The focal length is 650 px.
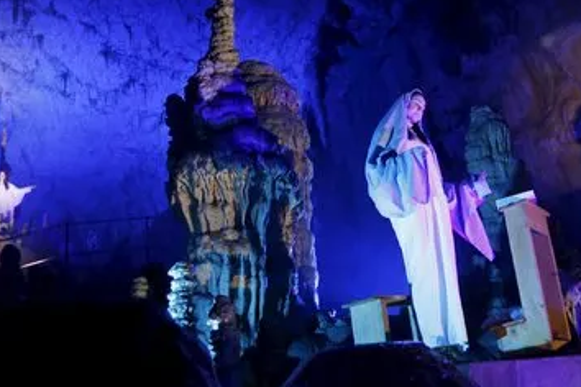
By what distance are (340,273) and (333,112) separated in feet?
18.8

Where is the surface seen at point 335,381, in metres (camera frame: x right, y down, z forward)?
(0.28, 1.12, 3.98)

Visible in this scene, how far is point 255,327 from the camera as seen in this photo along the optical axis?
11.7 metres

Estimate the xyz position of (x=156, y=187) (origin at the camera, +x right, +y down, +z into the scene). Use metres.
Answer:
(-4.45, -0.22, 22.21)

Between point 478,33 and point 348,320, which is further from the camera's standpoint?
point 478,33

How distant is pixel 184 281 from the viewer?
11.1m

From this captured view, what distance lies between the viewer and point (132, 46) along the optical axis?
18.7m

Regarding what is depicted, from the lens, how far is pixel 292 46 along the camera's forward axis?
66.4 feet

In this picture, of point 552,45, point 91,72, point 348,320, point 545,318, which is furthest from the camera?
point 91,72

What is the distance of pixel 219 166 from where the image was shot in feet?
38.6

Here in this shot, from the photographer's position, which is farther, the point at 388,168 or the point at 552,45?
the point at 552,45

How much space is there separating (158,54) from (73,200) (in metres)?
6.05

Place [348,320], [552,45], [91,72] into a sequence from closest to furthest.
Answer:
[348,320] < [552,45] < [91,72]

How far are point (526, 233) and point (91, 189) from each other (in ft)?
59.0

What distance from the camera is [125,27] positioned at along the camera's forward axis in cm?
1824

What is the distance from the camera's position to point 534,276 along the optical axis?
20.6ft

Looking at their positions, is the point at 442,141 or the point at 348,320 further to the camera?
the point at 442,141

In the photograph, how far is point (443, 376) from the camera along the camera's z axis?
4.08 metres

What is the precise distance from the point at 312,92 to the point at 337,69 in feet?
3.73

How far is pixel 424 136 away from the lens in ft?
25.9

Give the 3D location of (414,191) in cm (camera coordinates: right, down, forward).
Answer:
(139, -3, 722)

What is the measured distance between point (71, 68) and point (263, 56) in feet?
18.4

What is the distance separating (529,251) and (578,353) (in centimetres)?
103
